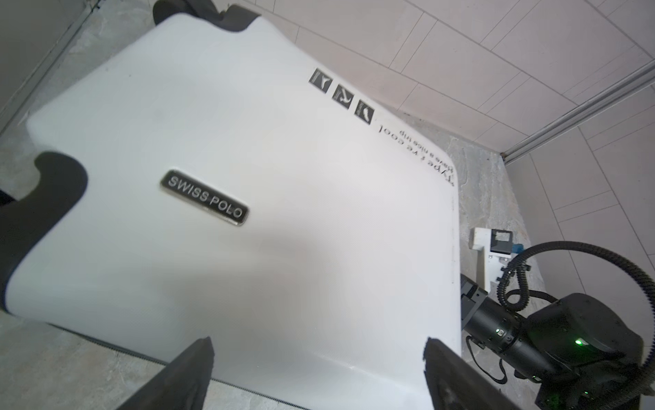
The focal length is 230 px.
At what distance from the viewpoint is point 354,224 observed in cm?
19.6

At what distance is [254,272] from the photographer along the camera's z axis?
0.482 feet

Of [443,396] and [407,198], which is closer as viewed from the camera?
[443,396]

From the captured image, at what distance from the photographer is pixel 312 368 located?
145mm

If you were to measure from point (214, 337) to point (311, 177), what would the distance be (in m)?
0.125

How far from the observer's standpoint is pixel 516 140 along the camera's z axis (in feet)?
2.704

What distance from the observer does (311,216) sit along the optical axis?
18.0 centimetres

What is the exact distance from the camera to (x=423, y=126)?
0.690 metres

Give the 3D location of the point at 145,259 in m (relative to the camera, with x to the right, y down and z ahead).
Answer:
(-0.102, 0.029, 0.125)

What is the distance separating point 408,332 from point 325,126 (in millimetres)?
181

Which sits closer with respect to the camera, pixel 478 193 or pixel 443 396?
pixel 443 396

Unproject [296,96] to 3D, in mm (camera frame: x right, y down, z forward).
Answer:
(-31, -96, 225)

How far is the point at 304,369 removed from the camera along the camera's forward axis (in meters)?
0.144

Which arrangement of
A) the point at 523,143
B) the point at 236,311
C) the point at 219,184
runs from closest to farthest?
the point at 236,311, the point at 219,184, the point at 523,143

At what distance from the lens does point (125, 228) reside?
0.126 m

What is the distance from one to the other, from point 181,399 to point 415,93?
778 mm

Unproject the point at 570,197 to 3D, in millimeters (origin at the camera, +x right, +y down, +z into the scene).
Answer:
(714, -19, 714)

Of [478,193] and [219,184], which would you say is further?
[478,193]

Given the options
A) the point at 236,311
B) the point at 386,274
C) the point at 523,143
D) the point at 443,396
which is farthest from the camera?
the point at 523,143

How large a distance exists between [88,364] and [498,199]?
917 millimetres

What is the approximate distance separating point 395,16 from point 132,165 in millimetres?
601

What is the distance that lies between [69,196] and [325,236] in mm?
153

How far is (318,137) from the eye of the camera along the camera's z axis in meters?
0.216
